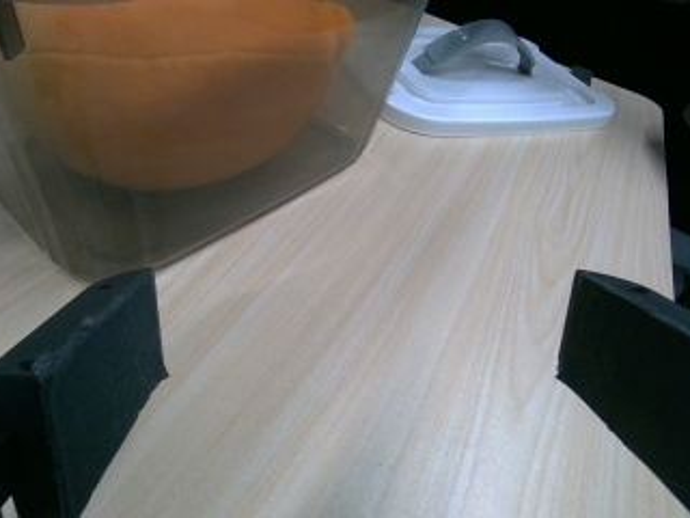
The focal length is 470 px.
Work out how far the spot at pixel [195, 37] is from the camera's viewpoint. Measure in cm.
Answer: about 14.1 centimetres
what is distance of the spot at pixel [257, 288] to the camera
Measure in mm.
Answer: about 211 millimetres
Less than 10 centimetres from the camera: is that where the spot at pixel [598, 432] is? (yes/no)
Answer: no
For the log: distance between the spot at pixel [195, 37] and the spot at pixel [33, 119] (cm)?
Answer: about 5.3 centimetres
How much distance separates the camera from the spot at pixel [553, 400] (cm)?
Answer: about 20.4 centimetres
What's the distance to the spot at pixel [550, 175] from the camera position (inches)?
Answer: about 13.3 inches
